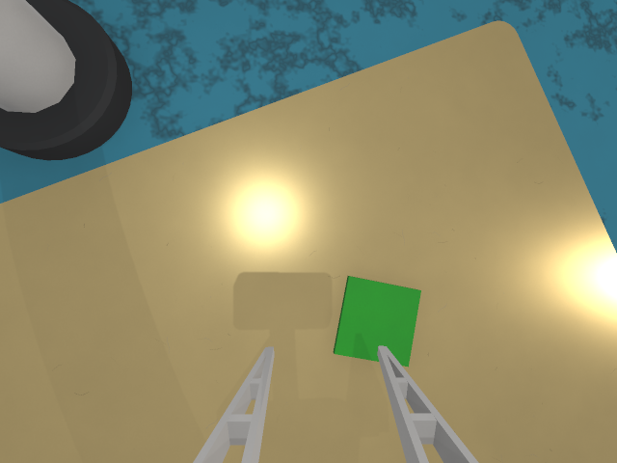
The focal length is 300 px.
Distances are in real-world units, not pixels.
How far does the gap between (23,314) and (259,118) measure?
7.05 inches

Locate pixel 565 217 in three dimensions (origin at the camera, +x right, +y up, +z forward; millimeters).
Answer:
(182, 10, 213)

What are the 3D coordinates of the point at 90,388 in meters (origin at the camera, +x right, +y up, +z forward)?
(-0.125, -0.090, 0.172)

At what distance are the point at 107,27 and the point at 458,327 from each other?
0.29 m

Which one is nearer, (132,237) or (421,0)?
(132,237)

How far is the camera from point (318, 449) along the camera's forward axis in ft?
0.60

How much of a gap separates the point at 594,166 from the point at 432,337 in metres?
0.17

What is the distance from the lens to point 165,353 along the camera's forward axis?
0.583 feet

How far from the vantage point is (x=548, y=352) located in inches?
8.07

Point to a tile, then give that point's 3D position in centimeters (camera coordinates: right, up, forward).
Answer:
(377, 319), at (4.3, -5.6, 18.9)

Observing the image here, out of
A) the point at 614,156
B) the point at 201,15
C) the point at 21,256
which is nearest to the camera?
the point at 21,256

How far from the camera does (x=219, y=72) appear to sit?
0.633 feet

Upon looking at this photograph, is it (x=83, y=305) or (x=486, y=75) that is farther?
(x=486, y=75)

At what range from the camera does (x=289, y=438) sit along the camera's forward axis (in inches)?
7.19

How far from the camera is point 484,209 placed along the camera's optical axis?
206mm

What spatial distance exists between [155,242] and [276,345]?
0.10 m

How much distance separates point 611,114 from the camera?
0.22 meters

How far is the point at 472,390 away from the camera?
19.7 cm
